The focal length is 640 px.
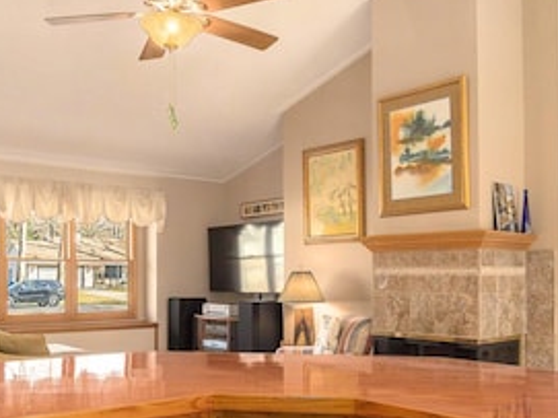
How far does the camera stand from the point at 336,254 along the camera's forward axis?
222 inches

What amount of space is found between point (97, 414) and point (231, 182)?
21.9 feet

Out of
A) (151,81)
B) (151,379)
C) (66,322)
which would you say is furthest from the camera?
(66,322)

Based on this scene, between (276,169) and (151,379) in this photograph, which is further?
(276,169)

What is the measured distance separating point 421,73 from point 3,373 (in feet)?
10.9

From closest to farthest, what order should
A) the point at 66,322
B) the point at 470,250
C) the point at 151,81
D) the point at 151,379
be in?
the point at 151,379 < the point at 470,250 < the point at 151,81 < the point at 66,322

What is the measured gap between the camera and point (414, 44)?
436 cm

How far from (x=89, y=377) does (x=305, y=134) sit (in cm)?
453

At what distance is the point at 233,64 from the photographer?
17.5ft

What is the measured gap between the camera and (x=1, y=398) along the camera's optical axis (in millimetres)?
1399

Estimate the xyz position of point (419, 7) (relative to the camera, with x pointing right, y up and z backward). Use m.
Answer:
(0.85, 1.25, -4.34)

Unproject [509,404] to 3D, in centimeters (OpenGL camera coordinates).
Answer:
(51, -44, -146)

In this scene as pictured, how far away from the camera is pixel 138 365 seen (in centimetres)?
199

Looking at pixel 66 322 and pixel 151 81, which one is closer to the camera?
pixel 151 81

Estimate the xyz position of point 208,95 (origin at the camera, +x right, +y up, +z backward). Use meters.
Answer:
(-0.64, 0.98, -5.77)

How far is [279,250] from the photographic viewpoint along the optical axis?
22.6ft

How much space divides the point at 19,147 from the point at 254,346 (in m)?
3.06

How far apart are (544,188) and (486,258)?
0.64 metres

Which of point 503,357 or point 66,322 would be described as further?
point 66,322

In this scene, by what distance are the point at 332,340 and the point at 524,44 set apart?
2.45 metres

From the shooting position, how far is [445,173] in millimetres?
4078

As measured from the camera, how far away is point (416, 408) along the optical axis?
4.61 feet

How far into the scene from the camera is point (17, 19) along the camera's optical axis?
13.8 feet
